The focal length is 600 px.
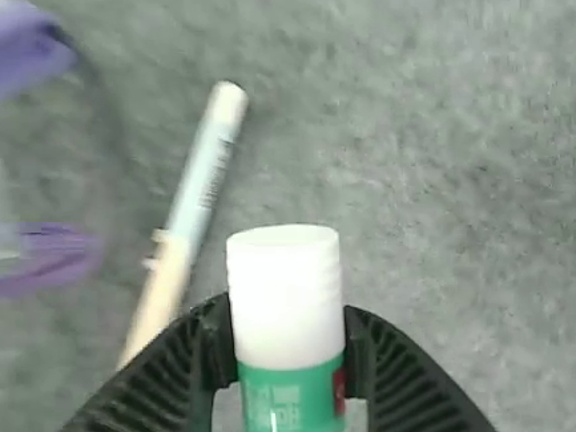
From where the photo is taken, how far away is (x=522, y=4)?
9.32 inches

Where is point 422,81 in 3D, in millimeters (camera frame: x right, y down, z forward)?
(54, -54, 239)

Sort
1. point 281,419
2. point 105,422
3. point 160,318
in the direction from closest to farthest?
1. point 105,422
2. point 281,419
3. point 160,318

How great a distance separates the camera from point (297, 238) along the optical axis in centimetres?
11.9

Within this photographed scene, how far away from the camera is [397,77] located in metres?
0.239

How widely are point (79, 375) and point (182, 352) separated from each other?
151 millimetres

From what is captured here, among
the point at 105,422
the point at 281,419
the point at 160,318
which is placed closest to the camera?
the point at 105,422

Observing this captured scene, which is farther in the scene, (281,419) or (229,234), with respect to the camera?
(229,234)

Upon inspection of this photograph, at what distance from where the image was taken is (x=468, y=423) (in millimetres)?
92

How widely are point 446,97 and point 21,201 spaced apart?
174mm

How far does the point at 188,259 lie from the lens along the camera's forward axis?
0.235 m

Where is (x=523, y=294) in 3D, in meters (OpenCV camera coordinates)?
(0.095, 0.032, 0.237)

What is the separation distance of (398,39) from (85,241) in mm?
148

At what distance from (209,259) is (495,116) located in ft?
0.423

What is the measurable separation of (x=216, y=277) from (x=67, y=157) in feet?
0.247

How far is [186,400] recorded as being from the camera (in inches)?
3.95

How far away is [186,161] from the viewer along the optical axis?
0.243m

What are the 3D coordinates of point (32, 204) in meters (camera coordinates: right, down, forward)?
(-0.100, -0.005, 0.246)

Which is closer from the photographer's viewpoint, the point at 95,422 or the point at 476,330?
the point at 95,422

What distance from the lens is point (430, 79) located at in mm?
238

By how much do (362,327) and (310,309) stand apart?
15 millimetres

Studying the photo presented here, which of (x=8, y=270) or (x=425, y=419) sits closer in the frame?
(x=425, y=419)

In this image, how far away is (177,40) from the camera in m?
0.242
